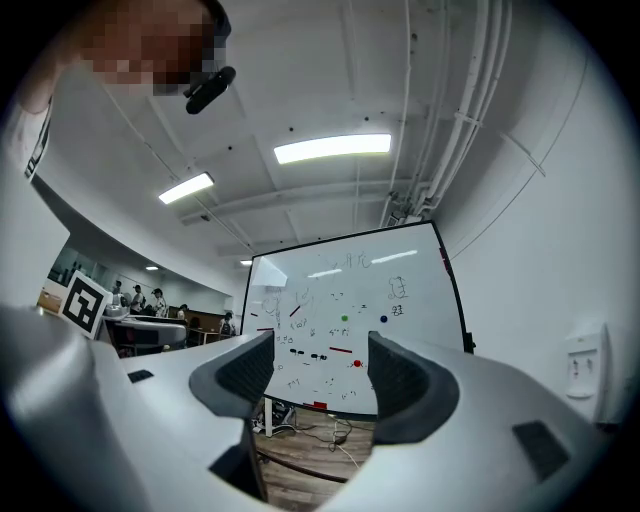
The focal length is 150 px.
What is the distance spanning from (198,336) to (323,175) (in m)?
5.160

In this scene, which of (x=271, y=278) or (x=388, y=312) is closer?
(x=388, y=312)

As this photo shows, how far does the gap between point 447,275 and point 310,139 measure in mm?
1610

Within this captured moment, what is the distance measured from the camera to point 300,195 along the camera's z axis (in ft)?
8.960

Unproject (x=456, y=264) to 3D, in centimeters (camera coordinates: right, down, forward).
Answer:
(230.1, 13.5, 204.6)

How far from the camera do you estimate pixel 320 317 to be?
70.6cm

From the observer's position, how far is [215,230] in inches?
140.11

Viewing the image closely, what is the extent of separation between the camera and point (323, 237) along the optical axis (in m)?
3.849

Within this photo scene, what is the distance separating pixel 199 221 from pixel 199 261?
1279 mm

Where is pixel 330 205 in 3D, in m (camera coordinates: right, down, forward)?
(0.196, -1.013, 2.899)

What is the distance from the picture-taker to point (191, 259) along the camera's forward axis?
3410 millimetres

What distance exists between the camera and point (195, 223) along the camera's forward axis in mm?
3109

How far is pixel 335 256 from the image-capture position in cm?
82.0

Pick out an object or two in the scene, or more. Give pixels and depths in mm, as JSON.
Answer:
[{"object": "round red magnet", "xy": [357, 364], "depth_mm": 551}, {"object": "green magnet", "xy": [344, 318], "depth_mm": 662}, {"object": "blue magnet", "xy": [383, 318], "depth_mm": 599}, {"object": "black-framed whiteboard", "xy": [420, 290], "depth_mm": 584}]

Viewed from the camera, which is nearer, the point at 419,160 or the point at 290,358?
the point at 290,358

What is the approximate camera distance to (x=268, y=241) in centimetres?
406.4

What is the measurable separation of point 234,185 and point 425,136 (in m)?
3.298

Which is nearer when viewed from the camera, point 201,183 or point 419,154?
point 201,183
